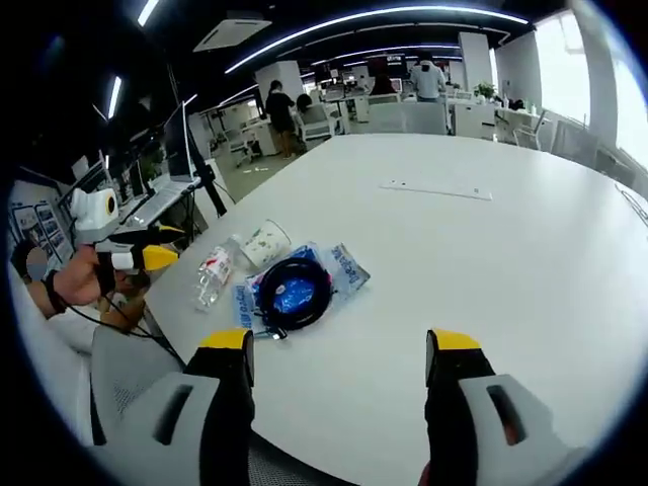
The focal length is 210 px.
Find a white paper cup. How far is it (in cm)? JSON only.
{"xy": [268, 243], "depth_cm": 37.4}
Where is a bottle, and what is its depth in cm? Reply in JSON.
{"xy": [215, 270], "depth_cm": 34.8}
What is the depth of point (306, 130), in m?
2.85
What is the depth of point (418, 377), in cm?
19.3
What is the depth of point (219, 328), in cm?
29.8
